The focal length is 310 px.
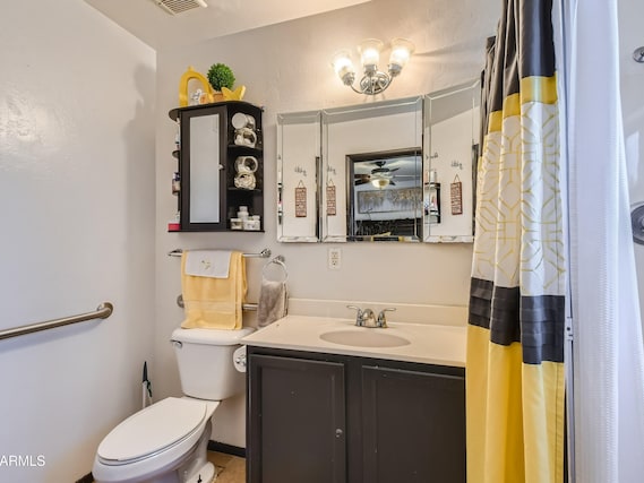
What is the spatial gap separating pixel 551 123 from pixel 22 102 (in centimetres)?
193

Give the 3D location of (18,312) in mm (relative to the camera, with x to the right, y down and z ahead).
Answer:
(-1280, 301, 1341)

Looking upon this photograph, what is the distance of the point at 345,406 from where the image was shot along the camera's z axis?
1.15m

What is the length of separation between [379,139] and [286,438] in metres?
1.39

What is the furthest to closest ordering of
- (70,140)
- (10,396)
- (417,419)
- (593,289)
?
1. (70,140)
2. (10,396)
3. (417,419)
4. (593,289)

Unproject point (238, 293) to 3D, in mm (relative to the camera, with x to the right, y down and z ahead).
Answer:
(-456, 283, 1715)

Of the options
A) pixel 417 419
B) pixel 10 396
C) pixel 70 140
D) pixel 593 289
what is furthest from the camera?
pixel 70 140

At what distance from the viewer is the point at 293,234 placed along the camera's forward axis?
66.5 inches

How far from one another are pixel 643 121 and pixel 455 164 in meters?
0.66

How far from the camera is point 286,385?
124cm

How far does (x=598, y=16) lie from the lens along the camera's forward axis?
596 millimetres

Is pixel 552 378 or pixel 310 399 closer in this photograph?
pixel 552 378

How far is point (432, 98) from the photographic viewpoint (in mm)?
1471

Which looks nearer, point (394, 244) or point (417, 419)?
point (417, 419)

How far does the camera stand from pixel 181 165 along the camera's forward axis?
5.73 ft

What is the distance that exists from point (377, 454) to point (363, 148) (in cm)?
131

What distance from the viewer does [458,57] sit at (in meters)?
1.45

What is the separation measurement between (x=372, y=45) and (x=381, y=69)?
11 cm

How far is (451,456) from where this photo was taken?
3.35 ft

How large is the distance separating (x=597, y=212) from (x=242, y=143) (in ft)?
4.92

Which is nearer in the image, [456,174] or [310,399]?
[310,399]

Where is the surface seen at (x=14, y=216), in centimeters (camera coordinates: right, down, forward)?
(-129, -10, 133)

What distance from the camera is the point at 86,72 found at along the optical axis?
1608mm
